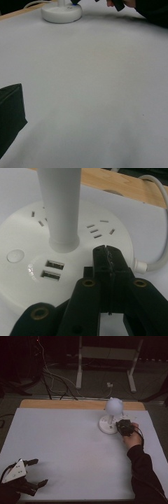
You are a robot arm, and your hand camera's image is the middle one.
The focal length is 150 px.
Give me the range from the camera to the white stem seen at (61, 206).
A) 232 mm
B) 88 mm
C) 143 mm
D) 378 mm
B) 88 mm

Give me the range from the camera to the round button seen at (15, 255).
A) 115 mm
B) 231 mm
A) 115 mm

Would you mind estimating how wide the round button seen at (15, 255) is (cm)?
1.3 cm.

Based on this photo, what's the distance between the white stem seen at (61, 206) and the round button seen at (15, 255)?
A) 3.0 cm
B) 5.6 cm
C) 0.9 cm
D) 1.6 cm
B) 5.6 cm

